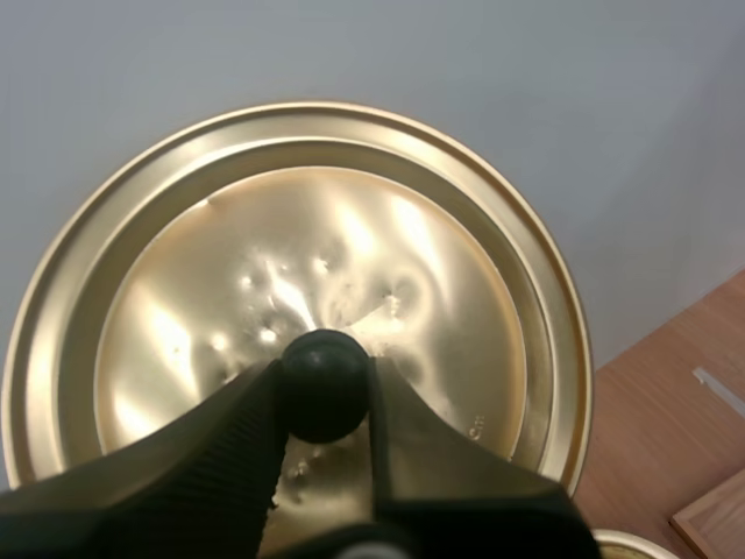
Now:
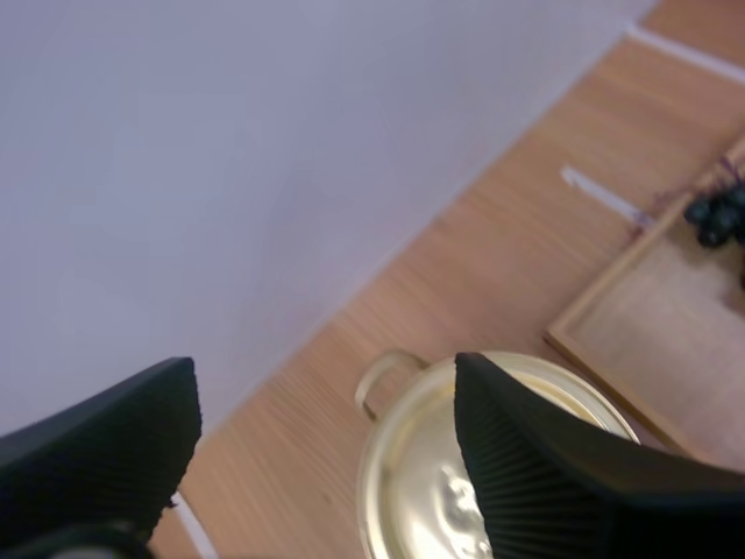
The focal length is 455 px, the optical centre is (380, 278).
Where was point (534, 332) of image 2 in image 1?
[659, 513]
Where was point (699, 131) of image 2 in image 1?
out of view
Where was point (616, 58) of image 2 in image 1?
out of view
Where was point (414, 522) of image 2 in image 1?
out of view
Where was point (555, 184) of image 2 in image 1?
[687, 380]
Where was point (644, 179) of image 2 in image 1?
out of view
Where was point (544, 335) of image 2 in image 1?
[668, 519]
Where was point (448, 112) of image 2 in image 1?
[604, 321]
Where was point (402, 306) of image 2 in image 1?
hidden
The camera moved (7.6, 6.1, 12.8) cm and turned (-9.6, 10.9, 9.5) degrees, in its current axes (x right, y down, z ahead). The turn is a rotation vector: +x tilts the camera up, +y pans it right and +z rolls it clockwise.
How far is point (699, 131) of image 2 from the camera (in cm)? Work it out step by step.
Same point in image 1: out of view, so can't triangulate
Depth by eye ≈ 38.7 cm
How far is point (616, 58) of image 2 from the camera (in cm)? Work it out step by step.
Same point in image 1: out of view, so can't triangulate
Depth by eye ≈ 43.8 cm
